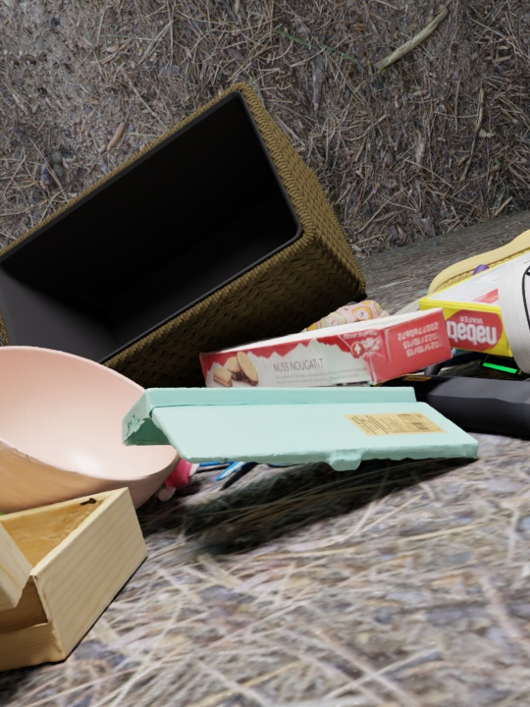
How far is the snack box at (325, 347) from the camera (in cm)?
72.7
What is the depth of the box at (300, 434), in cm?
55.0
